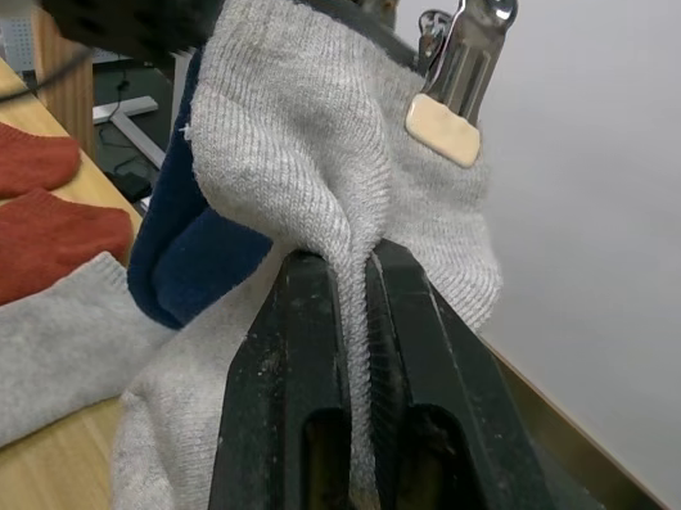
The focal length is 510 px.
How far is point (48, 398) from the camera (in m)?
0.28
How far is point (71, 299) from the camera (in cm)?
32.7
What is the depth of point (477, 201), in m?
0.13
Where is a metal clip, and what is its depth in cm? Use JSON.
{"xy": [459, 76], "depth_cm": 12.6}
